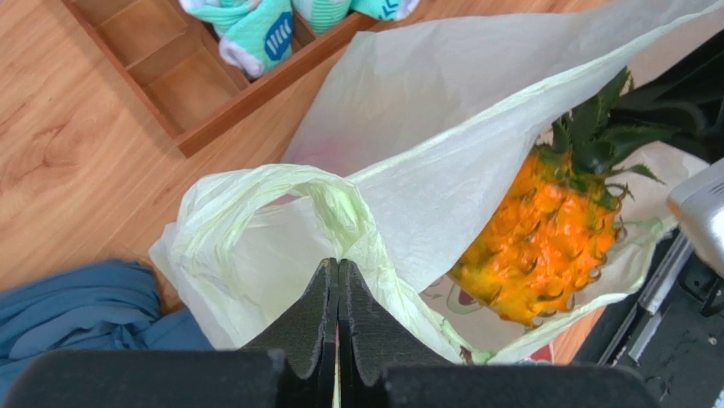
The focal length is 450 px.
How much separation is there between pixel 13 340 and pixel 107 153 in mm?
189

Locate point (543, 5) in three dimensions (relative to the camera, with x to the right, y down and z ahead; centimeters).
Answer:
(21.9, -23.9, 55.1)

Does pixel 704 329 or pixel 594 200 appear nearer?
pixel 594 200

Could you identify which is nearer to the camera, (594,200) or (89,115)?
(594,200)

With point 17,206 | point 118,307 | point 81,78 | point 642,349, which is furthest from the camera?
point 642,349

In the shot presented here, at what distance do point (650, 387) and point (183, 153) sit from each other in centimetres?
55.1

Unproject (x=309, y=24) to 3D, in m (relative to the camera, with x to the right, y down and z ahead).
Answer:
(-0.054, -0.181, 0.449)

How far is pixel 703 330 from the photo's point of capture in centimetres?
50.6

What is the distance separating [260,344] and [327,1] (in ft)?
1.341

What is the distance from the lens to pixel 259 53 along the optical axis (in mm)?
415

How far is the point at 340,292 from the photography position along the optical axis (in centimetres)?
11.4

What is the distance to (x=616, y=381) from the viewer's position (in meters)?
0.034

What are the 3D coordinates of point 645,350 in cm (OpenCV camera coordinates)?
(31.1, 16.2, 49.4)

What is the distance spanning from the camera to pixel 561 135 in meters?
0.276

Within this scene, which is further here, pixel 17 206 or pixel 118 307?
pixel 17 206

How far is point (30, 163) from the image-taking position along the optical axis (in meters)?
0.422

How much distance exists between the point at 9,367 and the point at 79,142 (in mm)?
216

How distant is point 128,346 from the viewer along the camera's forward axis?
0.361 metres

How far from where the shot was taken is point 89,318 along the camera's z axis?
0.350 m

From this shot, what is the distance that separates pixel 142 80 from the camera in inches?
17.16

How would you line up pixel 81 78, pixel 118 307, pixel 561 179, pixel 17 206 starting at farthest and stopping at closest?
pixel 81 78, pixel 17 206, pixel 118 307, pixel 561 179

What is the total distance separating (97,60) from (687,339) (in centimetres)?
70.6

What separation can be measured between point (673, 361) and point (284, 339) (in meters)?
0.566
